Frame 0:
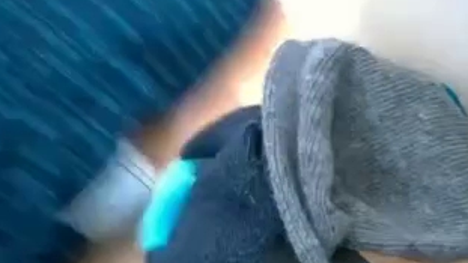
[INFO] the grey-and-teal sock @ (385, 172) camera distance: 0.117 m
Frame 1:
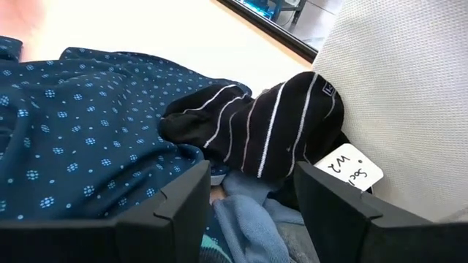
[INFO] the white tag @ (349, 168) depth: 0.173 m
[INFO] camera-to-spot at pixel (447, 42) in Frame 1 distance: 0.128 m
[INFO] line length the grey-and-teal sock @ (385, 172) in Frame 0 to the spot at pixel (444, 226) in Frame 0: 0.019 m
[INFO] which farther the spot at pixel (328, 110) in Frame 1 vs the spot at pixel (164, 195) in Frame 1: the spot at pixel (328, 110) in Frame 1
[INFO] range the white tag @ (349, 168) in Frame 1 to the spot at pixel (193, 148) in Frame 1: 0.117 m
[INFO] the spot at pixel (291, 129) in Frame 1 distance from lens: 0.163 m
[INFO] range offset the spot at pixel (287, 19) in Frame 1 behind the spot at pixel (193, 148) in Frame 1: 3.273 m
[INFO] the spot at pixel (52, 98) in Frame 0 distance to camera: 0.215 m
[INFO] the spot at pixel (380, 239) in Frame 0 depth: 0.102 m
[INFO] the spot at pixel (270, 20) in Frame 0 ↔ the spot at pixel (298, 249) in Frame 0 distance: 0.180 m
